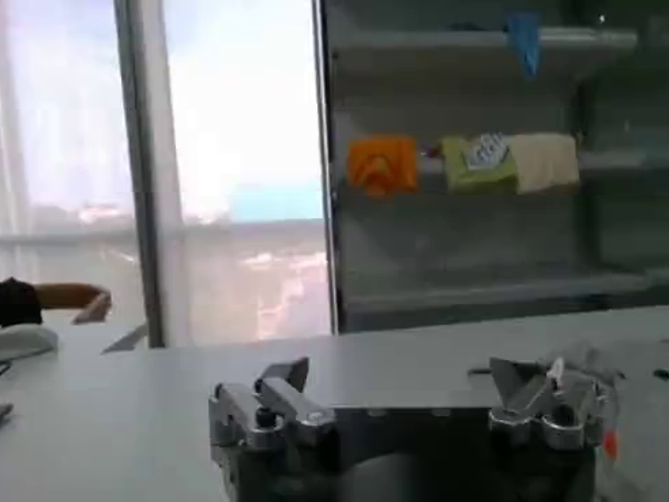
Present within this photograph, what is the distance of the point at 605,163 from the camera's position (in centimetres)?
121.4

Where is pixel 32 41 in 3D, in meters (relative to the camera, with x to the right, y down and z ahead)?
(-1.094, -0.761, 1.736)

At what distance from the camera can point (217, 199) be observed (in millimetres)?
1767

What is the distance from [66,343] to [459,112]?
1.356 meters

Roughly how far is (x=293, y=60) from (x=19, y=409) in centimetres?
151.9

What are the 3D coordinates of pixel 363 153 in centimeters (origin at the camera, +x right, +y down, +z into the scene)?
(7.6, -25.3, 116.8)

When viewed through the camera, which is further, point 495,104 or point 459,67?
point 495,104

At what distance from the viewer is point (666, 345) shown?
1.305 ft

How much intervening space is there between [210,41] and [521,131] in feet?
3.914

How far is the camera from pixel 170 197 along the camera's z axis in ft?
5.811

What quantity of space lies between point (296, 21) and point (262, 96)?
11.89 inches

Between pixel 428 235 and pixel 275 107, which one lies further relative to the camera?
pixel 275 107

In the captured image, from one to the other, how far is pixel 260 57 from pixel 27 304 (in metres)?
1.174

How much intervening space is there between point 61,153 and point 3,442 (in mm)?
1642

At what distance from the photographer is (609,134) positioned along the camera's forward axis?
4.676ft

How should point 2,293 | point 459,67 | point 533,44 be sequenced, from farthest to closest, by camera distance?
point 2,293, point 459,67, point 533,44

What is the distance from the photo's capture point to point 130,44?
1.725 metres

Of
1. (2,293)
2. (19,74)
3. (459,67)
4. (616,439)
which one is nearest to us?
(616,439)

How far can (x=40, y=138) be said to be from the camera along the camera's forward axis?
1.768 meters

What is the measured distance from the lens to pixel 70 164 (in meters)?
1.777

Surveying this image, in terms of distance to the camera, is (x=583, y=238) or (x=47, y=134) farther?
(x=47, y=134)

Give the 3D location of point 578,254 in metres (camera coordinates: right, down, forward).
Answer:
(0.896, 0.012, 1.576)

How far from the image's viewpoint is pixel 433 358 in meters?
0.526
